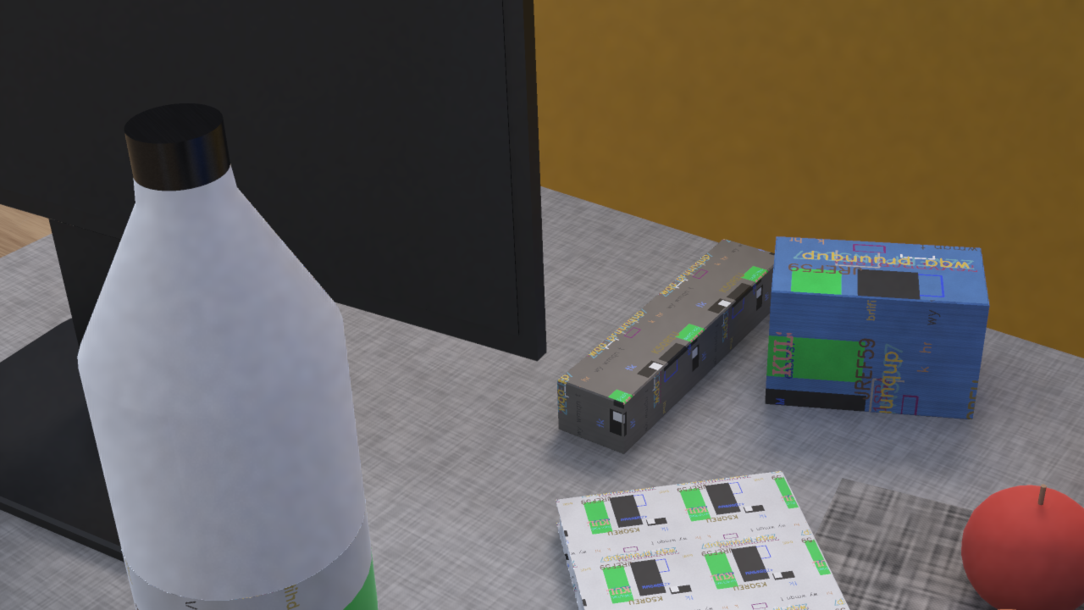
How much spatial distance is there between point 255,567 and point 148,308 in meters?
0.097

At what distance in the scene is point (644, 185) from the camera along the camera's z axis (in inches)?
54.19

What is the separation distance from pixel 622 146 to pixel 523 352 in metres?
0.753

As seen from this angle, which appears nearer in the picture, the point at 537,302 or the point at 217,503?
the point at 217,503

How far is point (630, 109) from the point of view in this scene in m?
1.347

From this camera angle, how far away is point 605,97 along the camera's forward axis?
1.358 m

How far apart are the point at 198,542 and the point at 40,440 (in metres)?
0.381

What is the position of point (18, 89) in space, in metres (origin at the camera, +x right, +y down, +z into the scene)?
(-0.264, -0.109, 0.736)

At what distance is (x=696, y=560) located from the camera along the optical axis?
0.708 m

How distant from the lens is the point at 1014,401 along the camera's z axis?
2.756 feet

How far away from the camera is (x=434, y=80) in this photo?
0.596 m

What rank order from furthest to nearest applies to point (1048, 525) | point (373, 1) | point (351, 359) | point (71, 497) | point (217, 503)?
point (351, 359), point (71, 497), point (1048, 525), point (373, 1), point (217, 503)

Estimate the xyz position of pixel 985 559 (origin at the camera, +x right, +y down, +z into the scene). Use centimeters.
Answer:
(20.3, 11.7, 67.0)

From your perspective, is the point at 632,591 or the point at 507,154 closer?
the point at 507,154

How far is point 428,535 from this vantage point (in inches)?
29.76

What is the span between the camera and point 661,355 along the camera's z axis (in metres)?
0.829

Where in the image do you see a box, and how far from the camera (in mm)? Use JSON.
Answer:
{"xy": [666, 347], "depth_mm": 836}

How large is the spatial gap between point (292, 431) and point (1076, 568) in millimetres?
379
